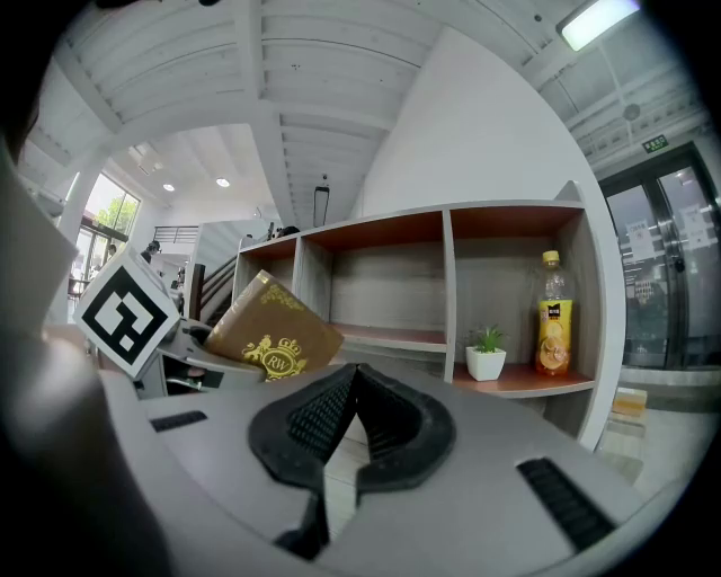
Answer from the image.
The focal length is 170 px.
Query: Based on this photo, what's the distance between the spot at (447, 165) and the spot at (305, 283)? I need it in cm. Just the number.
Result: 80.0
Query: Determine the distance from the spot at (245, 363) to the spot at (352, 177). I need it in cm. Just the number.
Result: 262.4
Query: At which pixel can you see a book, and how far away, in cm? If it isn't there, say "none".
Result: (274, 335), 18.1 cm
